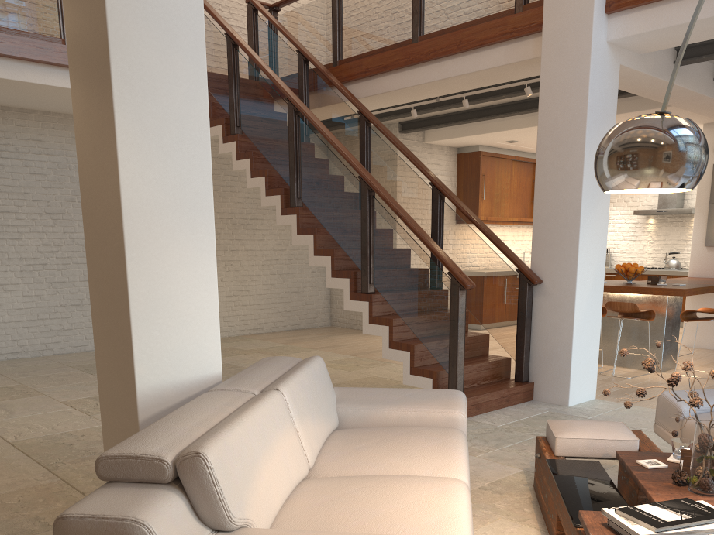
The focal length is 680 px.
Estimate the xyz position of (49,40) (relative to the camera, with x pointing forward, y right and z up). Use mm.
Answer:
(7079, -2947, 2127)

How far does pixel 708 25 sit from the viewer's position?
5.17 metres

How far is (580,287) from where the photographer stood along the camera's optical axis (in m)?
5.54

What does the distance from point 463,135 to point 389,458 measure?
771cm

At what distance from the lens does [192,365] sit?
10.5 ft

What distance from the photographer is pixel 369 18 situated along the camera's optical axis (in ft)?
25.0

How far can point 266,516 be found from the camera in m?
2.14

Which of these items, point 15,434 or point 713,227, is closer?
point 15,434

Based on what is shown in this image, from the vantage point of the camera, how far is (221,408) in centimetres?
249

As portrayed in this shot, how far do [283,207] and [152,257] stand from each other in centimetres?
370

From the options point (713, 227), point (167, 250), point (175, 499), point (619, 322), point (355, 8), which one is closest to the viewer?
point (175, 499)

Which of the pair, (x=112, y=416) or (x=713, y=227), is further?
(x=713, y=227)

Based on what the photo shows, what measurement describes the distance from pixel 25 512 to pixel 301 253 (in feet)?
25.7

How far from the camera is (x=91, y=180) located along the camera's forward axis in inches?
126

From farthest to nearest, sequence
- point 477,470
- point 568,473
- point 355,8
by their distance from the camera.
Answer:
point 355,8 → point 477,470 → point 568,473

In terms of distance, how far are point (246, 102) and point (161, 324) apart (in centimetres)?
452

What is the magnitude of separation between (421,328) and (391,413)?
202 centimetres

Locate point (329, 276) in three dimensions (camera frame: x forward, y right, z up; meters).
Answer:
(6.26, -0.25, -0.09)

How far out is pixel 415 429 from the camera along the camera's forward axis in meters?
3.29

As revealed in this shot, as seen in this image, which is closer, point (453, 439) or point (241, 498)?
point (241, 498)

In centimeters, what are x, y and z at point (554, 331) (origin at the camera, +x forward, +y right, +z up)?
(565, 166, -53)

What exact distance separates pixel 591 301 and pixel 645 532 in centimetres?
386

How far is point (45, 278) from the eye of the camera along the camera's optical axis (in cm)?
839
